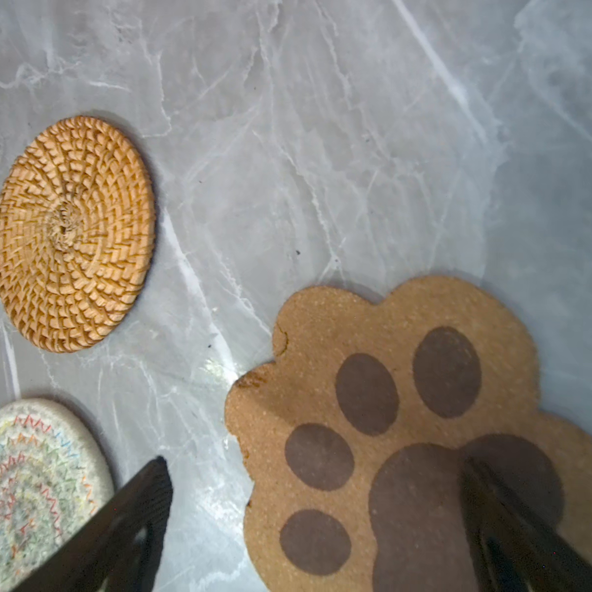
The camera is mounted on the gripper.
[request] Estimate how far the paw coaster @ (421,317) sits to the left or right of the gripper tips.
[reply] 3.5 cm to the right.
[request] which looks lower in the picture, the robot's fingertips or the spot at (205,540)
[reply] The spot at (205,540).
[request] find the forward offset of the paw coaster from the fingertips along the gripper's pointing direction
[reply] 3.1 cm.
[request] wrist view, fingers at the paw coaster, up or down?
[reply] Up.
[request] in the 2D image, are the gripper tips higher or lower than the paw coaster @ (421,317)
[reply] Lower.
